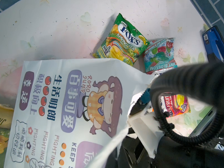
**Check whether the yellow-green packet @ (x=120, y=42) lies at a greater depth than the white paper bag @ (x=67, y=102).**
yes

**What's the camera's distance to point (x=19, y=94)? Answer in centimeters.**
The distance between the lens and point (x=19, y=94) is 19.0 centimeters.

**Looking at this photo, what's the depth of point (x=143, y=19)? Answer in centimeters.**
Point (x=143, y=19) has a depth from the camera of 36.5 centimeters.

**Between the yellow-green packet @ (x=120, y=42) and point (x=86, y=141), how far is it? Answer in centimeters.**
The real-world distance between point (x=86, y=141) and the yellow-green packet @ (x=120, y=42) is approximately 26.9 centimeters.

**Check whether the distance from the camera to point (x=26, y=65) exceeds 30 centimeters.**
no

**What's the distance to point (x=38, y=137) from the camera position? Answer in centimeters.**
Point (x=38, y=137) has a depth from the camera of 14.5 centimeters.

